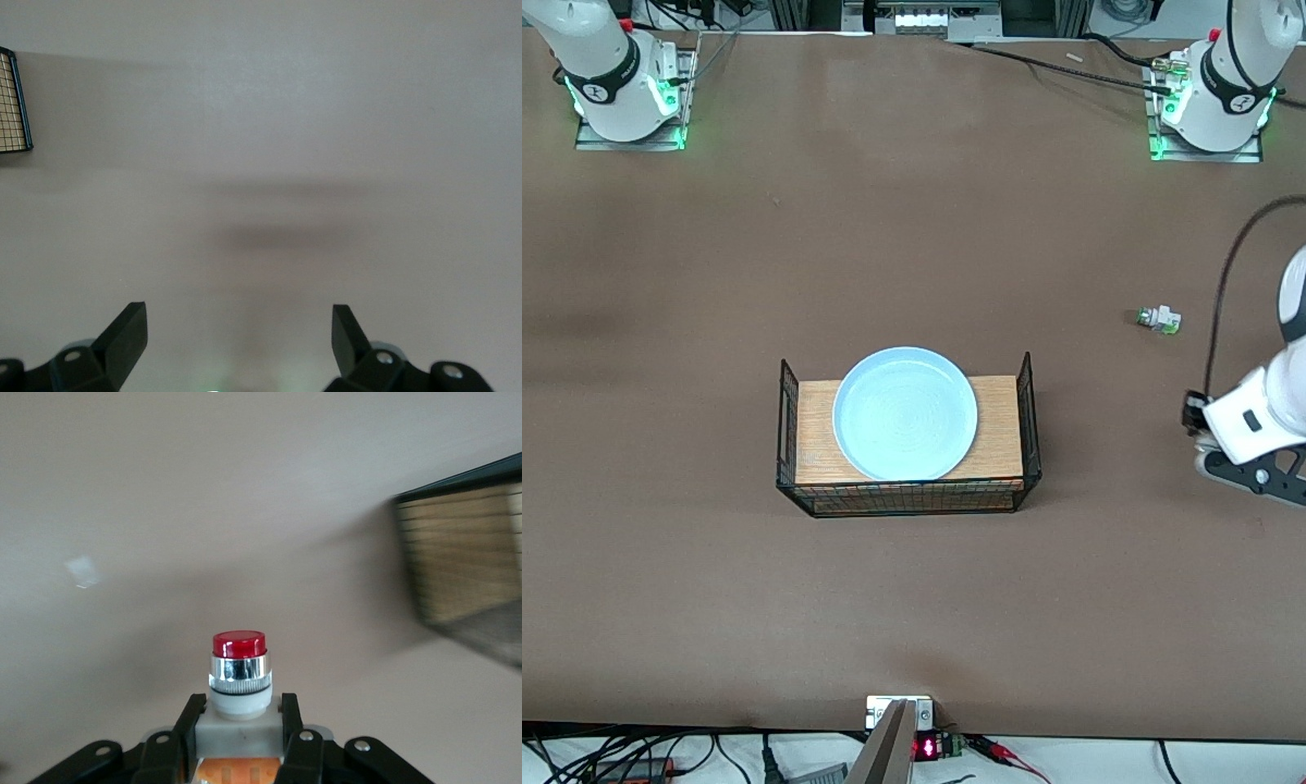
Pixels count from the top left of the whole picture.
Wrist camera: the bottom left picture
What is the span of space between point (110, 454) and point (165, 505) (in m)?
0.072

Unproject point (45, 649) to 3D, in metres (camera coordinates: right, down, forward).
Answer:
(-0.245, 0.065, 0.352)

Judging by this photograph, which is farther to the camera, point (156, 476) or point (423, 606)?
point (423, 606)

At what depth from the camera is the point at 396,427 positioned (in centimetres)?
33.8

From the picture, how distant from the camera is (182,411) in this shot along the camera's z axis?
31.7cm

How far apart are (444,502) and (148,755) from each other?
306 mm

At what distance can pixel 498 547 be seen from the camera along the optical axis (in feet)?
0.811

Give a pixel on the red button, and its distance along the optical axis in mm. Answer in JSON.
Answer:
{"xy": [240, 673], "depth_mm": 152}

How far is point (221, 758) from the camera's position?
0.144m

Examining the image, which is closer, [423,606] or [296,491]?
[296,491]

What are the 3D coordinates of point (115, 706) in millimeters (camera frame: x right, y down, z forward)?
(-176, 136, 372)

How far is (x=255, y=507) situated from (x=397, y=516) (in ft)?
0.531

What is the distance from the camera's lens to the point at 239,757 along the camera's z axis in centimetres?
14.1

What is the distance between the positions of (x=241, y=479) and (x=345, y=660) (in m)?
0.243

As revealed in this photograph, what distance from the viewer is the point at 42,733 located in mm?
372

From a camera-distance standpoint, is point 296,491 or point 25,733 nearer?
point 296,491

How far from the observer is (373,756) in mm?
102

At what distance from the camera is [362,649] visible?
1.269 ft
